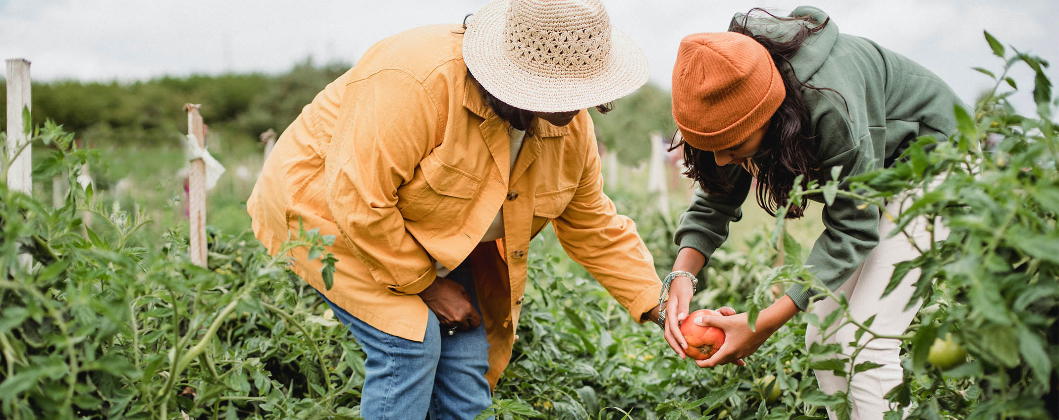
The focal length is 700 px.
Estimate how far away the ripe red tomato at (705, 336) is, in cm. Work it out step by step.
Endpoints: (702, 309), (702, 360)
Physical size: about 14.3 cm
Apparent size = 360 - 309 = 51 px
Depth = focal length * physical size / apparent size = 700 * 14.3 / 51 = 196.3 cm
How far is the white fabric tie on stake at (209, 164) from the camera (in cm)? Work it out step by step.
Endpoints: (184, 135), (216, 184)
Physical size: about 21.3 cm
Apparent size = sqrt((216 - 184)^2 + (184 - 135)^2) = 59 px
Depth = focal length * physical size / apparent size = 700 * 21.3 / 59 = 252.7 cm
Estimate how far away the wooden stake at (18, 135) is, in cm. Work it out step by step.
Endpoints: (18, 58), (19, 191)
Physical size: about 31.1 cm
Apparent size = sqrt((19 - 18)^2 + (191 - 58)^2) = 133 px
Depth = focal length * physical size / apparent size = 700 * 31.1 / 133 = 163.7 cm
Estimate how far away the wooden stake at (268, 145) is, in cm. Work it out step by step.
Endpoints: (276, 132), (263, 156)
Physical size: about 12.1 cm
Apparent size = sqrt((276 - 263)^2 + (156 - 132)^2) = 27 px
Depth = focal length * physical size / apparent size = 700 * 12.1 / 27 = 313.7 cm
